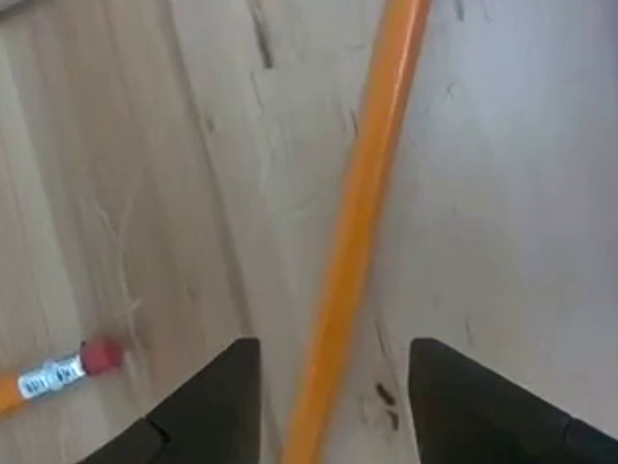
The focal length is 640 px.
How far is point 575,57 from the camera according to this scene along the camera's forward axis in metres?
0.121

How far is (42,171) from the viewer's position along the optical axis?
127 mm

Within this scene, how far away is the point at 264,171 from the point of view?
0.411 ft

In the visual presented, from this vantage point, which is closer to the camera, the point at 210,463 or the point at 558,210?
the point at 210,463

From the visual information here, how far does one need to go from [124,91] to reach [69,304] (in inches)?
1.76

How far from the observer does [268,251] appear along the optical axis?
0.127m

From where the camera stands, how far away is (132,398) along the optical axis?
0.130 m

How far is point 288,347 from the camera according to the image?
0.421ft

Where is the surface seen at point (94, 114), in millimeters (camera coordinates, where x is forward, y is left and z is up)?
(125, 43, 23)

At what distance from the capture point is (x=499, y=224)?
0.409ft

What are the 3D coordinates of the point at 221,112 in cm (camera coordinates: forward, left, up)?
(12.5, 1.7, 2.3)

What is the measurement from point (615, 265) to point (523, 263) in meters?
0.017

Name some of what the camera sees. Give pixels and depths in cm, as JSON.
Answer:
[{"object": "pencil", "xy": [356, 269], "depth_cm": 12.3}]

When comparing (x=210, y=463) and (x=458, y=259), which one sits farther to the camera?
(x=458, y=259)

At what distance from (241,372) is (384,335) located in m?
0.046

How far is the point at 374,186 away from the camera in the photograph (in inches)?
4.77

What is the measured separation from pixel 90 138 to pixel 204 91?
0.025m
